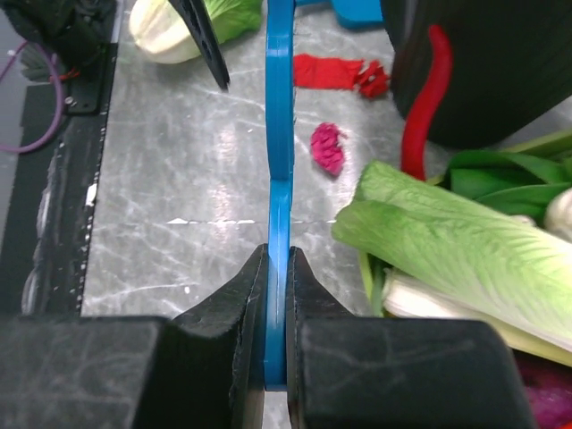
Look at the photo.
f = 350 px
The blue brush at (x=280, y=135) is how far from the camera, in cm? About 12.1 cm.
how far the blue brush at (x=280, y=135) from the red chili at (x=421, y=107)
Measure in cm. About 22.5 cm.
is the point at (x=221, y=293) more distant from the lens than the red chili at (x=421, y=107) No.
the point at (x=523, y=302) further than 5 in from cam Yes.
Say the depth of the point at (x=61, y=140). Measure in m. About 0.486 m.
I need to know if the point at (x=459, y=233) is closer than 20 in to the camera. Yes.
